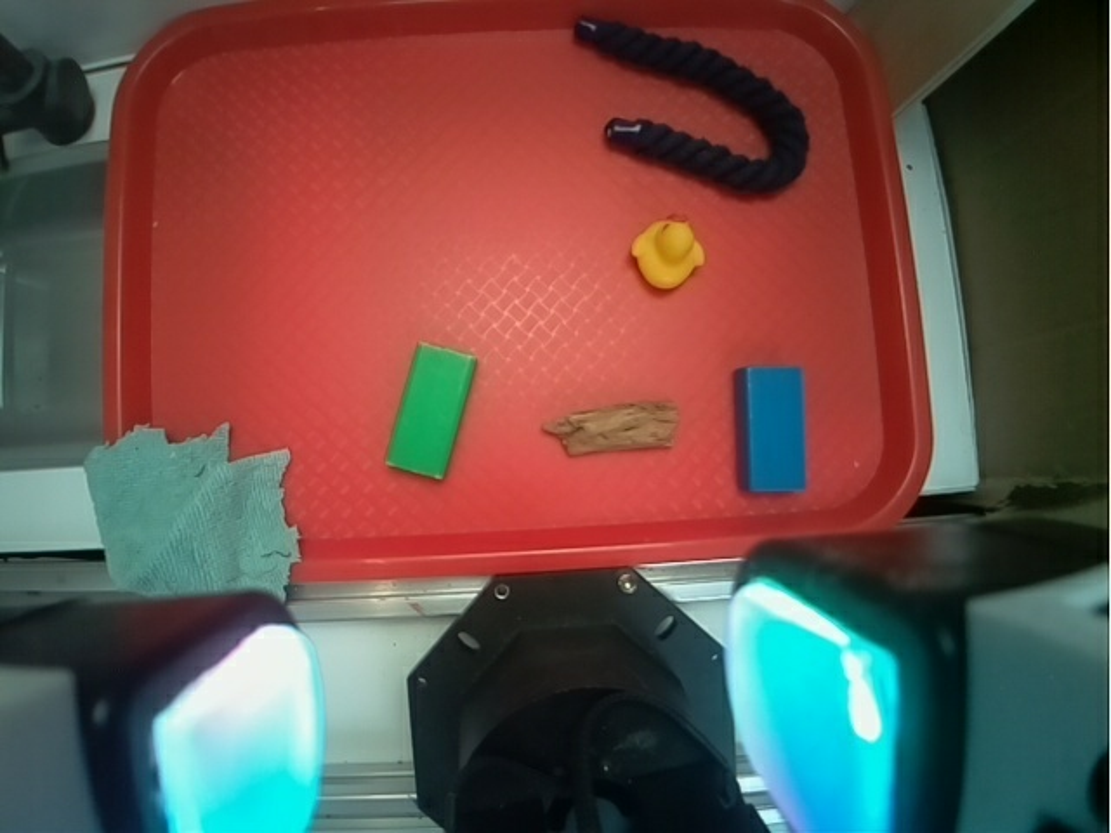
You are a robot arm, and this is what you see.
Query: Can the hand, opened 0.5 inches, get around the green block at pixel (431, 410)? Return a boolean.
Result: False
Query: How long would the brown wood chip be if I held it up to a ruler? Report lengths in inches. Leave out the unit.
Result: 2.4
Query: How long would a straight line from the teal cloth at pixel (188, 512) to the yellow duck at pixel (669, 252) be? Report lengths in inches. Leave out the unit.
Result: 10.1
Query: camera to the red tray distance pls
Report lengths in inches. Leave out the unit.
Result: 10.9
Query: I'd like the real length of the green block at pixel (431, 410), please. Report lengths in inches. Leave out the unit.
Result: 2.3
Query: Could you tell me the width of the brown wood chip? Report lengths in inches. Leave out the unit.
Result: 0.8
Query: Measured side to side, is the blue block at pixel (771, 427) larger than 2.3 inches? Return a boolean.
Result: False
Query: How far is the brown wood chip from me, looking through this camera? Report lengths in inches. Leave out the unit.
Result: 10.4
